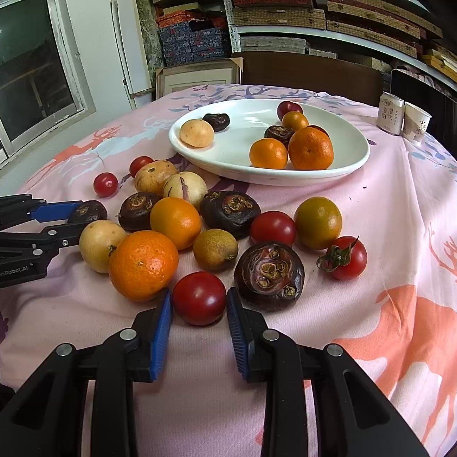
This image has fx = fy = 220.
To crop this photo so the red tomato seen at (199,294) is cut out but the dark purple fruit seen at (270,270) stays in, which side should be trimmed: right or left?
Left

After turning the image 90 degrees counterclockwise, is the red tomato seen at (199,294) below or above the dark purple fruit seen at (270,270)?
Below

